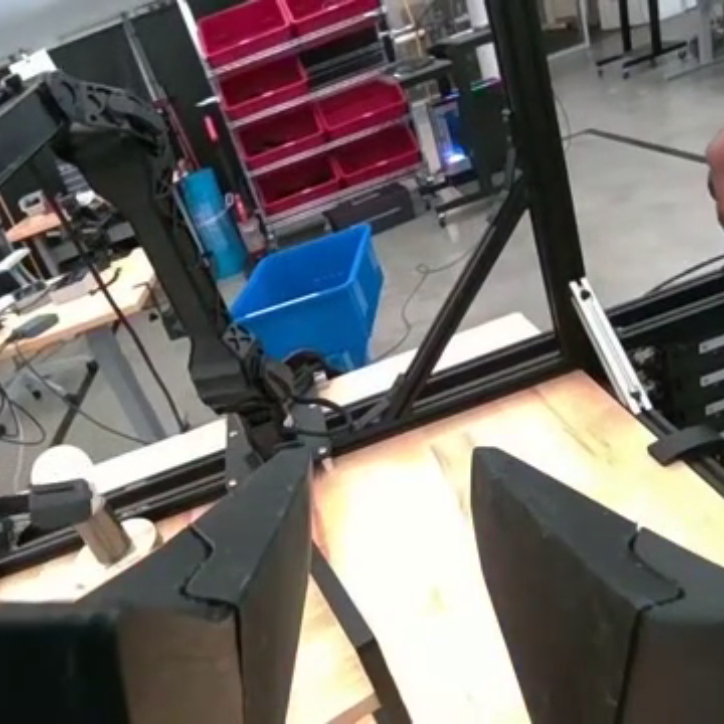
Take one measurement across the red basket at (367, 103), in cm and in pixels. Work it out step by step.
Real span ≈ 53.1 cm
Opposite edges: (320, 121), (402, 93)
Apparent span = √((402 - 320)² + (121 - 93)²) = 87 px
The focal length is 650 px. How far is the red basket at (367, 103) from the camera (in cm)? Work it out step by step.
Depth = focal length · real span / apparent span = 650 · 53.1 / 87 = 396.7 cm
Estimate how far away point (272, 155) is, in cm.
411.8
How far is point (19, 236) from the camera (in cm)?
371.3
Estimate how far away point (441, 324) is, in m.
0.710
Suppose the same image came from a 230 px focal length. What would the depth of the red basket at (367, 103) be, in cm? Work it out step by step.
Depth = focal length · real span / apparent span = 230 · 53.1 / 87 = 140.4 cm
